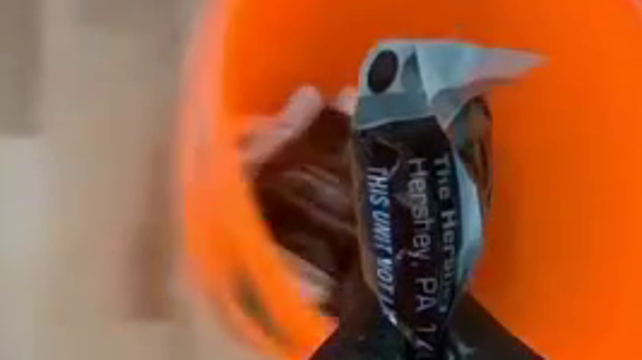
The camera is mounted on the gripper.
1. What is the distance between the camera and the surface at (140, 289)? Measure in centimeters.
approximately 26.8 centimeters
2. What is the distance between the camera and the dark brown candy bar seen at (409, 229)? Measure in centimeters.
approximately 9.1 centimeters
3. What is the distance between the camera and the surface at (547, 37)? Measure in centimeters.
approximately 25.1 centimeters
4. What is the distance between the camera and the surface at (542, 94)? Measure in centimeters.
approximately 26.0 centimeters
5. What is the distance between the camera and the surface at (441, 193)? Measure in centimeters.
approximately 9.0 centimeters
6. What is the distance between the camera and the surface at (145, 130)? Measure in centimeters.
approximately 28.4 centimeters
